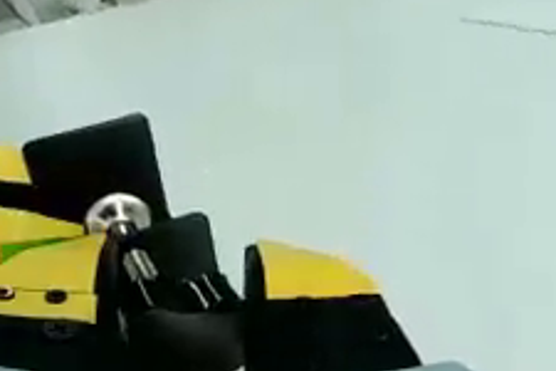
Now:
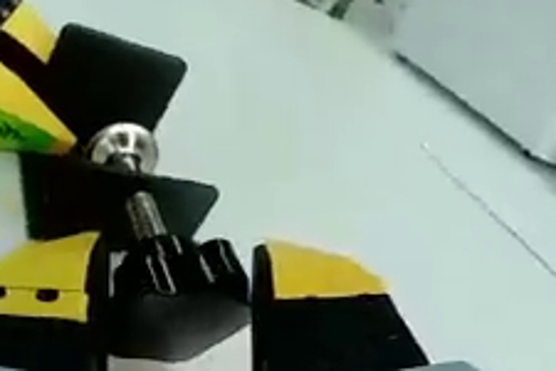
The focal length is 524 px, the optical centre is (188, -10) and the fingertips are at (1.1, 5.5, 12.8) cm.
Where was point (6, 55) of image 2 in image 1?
[0, 198]
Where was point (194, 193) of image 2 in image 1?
[184, 227]
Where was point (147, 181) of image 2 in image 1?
[138, 238]
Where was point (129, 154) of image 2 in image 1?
[120, 222]
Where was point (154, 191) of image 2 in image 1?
[145, 244]
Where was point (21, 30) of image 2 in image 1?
[5, 171]
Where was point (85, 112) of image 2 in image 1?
[79, 204]
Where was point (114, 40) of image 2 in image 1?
[66, 136]
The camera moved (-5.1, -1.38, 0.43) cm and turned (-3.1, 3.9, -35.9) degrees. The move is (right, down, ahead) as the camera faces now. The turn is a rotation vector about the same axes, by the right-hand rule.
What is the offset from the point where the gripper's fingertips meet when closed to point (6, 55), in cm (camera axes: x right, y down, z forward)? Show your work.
In image 1: (0, 198)
Lens distortion: too large to triangulate
Estimated depth ≈ 17.9 cm
Right of the camera ≈ -6.5 cm
Down from the camera ≈ 2.3 cm
Offset = (right, down, depth) - fingertips = (-6.5, 2.3, 17.9) - (1.1, 5.5, 12.8) = (-7.6, -3.2, 5.1) cm
Between the fingers? no
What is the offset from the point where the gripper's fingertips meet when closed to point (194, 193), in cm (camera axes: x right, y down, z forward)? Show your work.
In image 1: (184, 227)
Lens distortion: large, but it mostly cancels out here
Corrected for the turn = (184, 227) rotated by (3.1, -3.9, 35.9) degrees = (22, 141)
Shift in x = 22 - 194 = -172 px
Pixels from centre = 22 - 188 = -166 px
Depth = (focal length × move right - pixels from centre × move ahead) / shift = (524 × (-5.1) - (-166) × 0.43) / (-172) = (-2672.4 - (-71.38)) / (-172) = -2601.02 / (-172) = 15.1 cm
Right of the camera ≈ 0.2 cm
Down from the camera ≈ 6.2 cm
Offset = (right, down, depth) - fingertips = (0.2, 6.2, 15.1) - (1.1, 5.5, 12.8) = (-0.9, 0.7, 2.3) cm
Between the fingers? no
